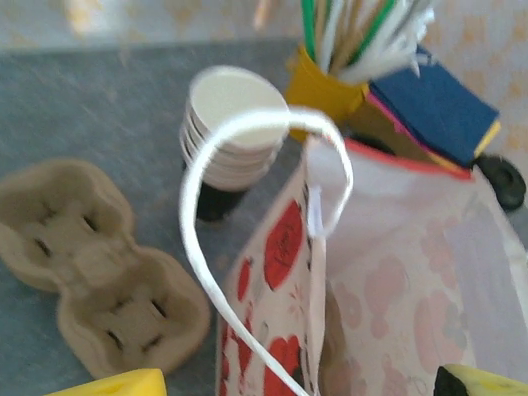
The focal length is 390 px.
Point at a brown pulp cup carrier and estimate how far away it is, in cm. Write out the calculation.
Location: (56, 220)
Endpoints: (20, 171), (174, 367)
Size in pixels = sqrt((174 - 20)^2 + (367 - 171)^2) = 249 px
True size ≈ 21.6 cm
Distance from the camera = focal length * true size / size in pixels = 390 * 21.6 / 249 = 33.8 cm
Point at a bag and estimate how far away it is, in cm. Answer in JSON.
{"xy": [428, 280], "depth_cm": 28.8}
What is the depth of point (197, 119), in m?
0.317
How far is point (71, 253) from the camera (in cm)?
36.0
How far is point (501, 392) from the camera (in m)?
0.074
